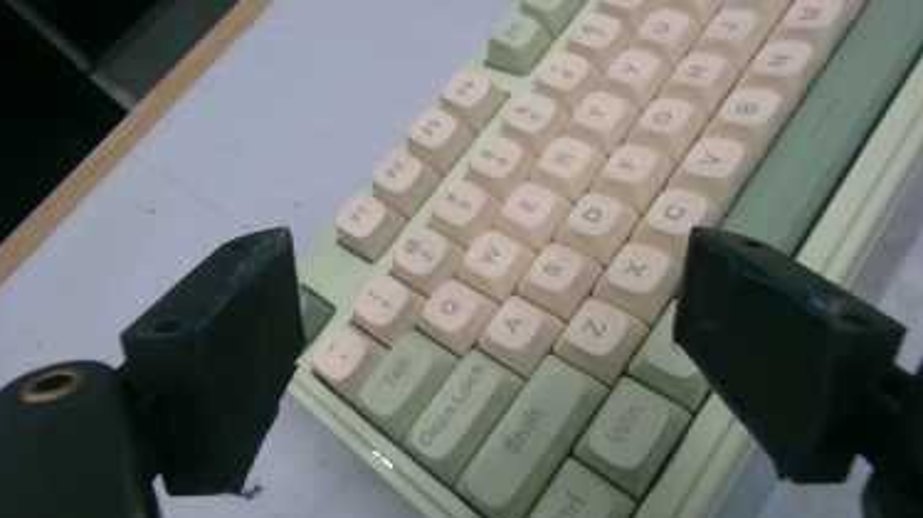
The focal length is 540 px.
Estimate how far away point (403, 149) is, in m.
0.18
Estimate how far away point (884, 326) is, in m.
0.07
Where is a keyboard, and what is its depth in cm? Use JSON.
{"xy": [640, 119], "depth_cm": 15.6}
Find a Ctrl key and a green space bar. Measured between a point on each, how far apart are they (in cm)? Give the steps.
Ctrl key: at (578, 516), depth ~ 11.3 cm
Green space bar: at (793, 183), depth ~ 13.1 cm
Difference across the image ~ 9.4 cm
Depth difference = 13.1 - 11.3 = 1.8 cm
Total distance = sqrt(difference across the image**2 + depth difference**2) = sqrt(9.4**2 + 1.8**2) = 9.6 cm
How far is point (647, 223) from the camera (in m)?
0.14
